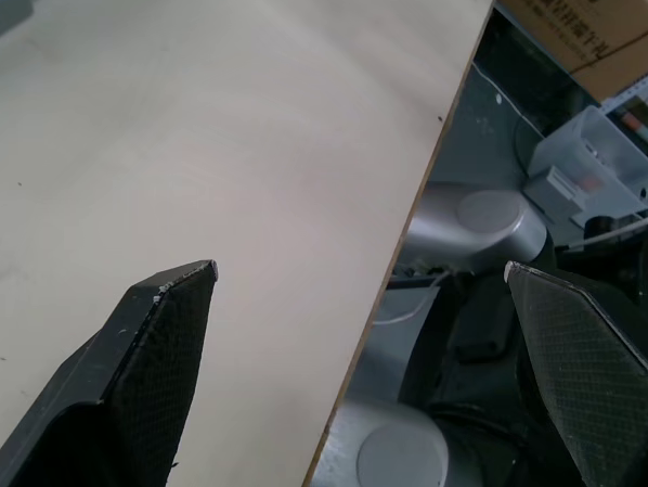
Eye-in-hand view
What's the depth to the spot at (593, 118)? 49.6 inches
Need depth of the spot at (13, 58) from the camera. 6.0 inches
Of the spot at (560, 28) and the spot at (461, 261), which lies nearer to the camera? The spot at (461, 261)
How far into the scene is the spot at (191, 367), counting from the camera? 3.3 inches
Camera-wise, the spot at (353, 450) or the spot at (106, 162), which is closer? The spot at (106, 162)
